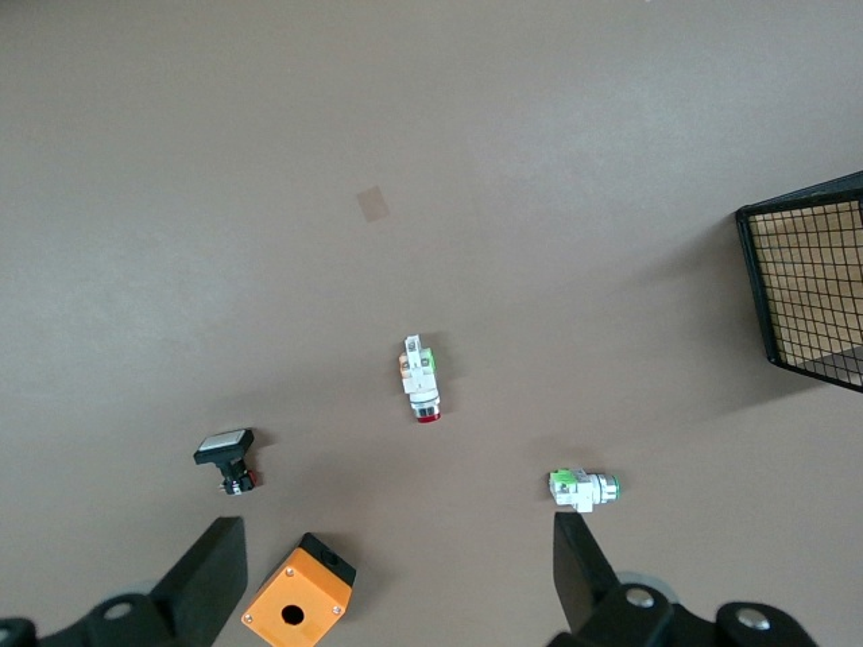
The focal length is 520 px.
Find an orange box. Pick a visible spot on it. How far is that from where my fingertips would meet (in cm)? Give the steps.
Where the fingertips would meet: pixel (402, 526), depth ~ 16.4 cm
Orange box: pixel (298, 599), depth ~ 49.3 cm
Forward = object depth - fingertip depth = 49.3 - 16.4 = 32.9 cm
Right of the fingertips ~ -12.0 cm
Down from the fingertips ~ 19.4 cm
Straight-line distance = sqrt(forward**2 + right**2 + down**2) = sqrt(32.9**2 + (-12.0)**2 + 19.4**2) = 40.0 cm
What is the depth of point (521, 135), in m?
0.490
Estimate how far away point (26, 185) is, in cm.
50.6
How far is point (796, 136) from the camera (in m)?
0.484
